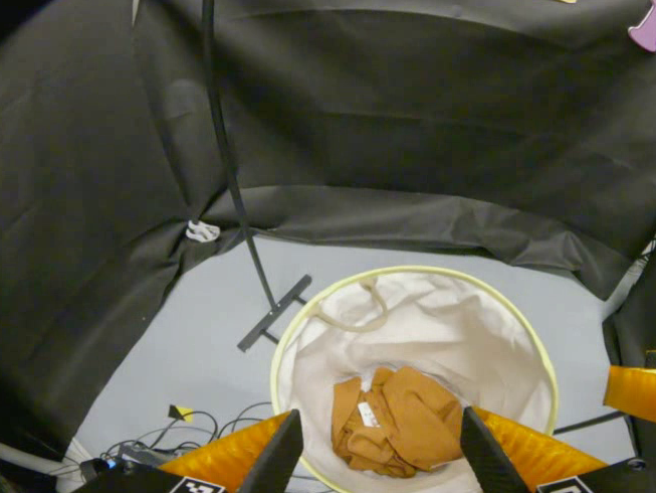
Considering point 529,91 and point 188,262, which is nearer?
point 529,91

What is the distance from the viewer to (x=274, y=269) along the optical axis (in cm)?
119.4

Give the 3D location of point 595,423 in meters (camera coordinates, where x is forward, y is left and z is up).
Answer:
(0.638, -0.850, -0.653)

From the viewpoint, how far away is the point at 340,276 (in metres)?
1.150

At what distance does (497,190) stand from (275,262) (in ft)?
2.665

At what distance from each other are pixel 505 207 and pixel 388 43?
63.5 cm

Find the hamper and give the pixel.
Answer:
(538, 364)

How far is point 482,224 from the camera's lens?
0.956 metres

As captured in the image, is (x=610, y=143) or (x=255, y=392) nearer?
(x=610, y=143)

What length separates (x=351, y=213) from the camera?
1.058m

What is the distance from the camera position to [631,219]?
659mm

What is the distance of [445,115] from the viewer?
680mm

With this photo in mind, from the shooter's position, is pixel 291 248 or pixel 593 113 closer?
pixel 593 113

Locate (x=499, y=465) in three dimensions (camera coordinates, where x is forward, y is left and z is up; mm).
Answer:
(79, -57, -89)

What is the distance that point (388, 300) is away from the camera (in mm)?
561

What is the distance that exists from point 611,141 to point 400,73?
576 millimetres

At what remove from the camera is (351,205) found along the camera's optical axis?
40.64 inches

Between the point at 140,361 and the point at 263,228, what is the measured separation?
0.726m
